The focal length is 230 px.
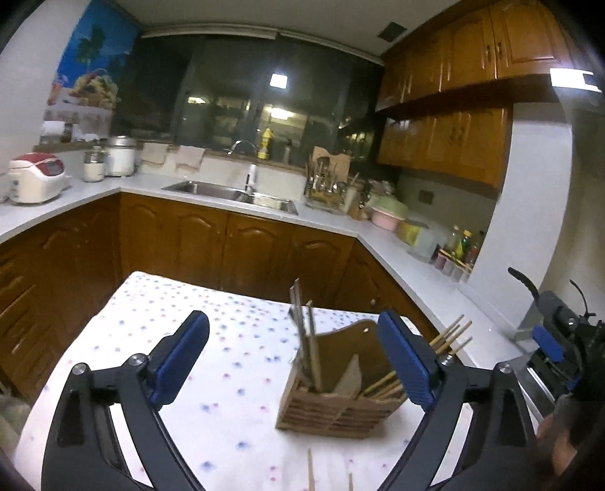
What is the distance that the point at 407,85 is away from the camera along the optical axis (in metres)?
1.094

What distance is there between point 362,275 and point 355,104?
1.454m

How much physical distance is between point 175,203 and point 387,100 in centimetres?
159.8

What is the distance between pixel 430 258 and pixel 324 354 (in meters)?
1.024

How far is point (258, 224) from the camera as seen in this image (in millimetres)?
1210

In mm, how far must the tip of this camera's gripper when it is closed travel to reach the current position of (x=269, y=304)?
435

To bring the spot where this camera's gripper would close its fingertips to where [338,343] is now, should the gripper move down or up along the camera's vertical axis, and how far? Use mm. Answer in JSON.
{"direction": "down", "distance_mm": 82}

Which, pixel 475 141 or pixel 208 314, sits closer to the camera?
pixel 208 314

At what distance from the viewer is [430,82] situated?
858 mm

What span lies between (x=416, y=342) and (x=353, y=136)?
196.0cm

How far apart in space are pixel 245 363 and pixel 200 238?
0.981 metres

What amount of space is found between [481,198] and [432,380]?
4.446 feet

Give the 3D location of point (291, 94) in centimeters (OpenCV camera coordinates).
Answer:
(0.3, -123.9, 158.5)

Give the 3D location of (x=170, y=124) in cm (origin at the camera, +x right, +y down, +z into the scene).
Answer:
(-101.5, -104.6, 157.3)

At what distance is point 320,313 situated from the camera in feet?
1.847

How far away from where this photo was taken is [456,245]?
1.012 meters

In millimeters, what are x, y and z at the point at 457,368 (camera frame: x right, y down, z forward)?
(62, 45, 62)

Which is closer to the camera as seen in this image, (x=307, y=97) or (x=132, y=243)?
(x=132, y=243)

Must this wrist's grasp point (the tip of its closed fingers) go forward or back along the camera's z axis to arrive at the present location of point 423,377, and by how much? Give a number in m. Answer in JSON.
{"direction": "back", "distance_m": 0.064}

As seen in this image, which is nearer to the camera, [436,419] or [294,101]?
[436,419]

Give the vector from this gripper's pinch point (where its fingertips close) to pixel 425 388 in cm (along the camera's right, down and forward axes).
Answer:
(4.9, 1.6, -6.7)

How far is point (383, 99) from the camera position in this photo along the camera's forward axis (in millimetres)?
1430

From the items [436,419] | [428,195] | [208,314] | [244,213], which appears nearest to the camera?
[436,419]

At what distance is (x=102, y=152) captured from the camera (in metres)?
1.001

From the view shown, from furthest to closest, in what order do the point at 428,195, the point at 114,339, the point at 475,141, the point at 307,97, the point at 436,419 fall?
the point at 307,97, the point at 428,195, the point at 475,141, the point at 114,339, the point at 436,419

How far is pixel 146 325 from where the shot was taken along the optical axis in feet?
1.196

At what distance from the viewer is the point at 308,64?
58.56 inches
